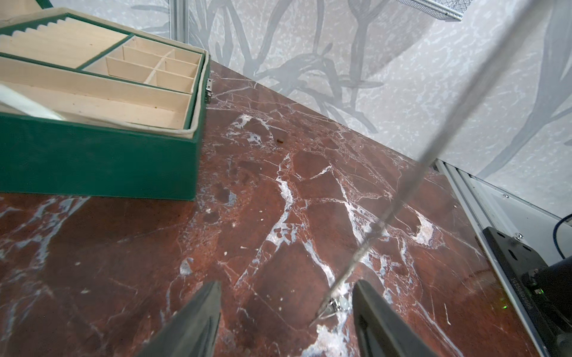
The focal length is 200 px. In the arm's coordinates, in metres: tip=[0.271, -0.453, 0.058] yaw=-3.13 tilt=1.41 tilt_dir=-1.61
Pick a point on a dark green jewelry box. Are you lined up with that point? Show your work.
Dark green jewelry box: at (124, 145)
Going straight down, the gripper lands at: (261, 331)
Error right in the image ≈ -0.112 m
Error up in the image ≈ 0.073 m
Image right, in the arm's axes = (cos(yaw), sin(yaw)) = (cos(-3.13), sin(-3.13)) = (-1.000, -0.012)
Image up, in the arm's axes = (-sin(yaw), cos(yaw)) = (0.012, -1.000)
Move = error right × image right + error up × image up = -0.112 × (-1.000, -0.012) + 0.073 × (0.012, -1.000) = (0.113, -0.072) m
New position = tip + move = (0.271, -0.453) + (0.113, -0.072) = (0.384, -0.525) m
Length of the move = √(0.113² + (-0.072)²) = 0.134 m
Lined up (within 0.02 m)? 0.134 ≥ 0.02, so no
